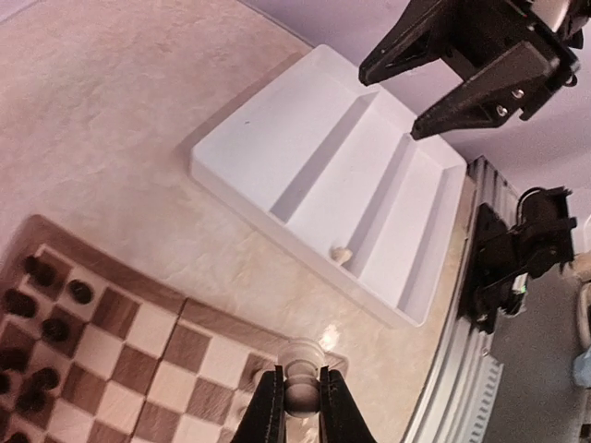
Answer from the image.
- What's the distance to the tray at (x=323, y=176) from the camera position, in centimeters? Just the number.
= 35
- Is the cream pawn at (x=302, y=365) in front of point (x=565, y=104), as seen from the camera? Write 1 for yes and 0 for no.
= 1
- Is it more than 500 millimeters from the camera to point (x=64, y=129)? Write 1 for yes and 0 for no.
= 0
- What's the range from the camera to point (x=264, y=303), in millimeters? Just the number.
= 274
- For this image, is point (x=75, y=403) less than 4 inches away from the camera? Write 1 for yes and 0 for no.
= 0
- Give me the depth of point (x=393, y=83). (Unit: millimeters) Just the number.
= 510
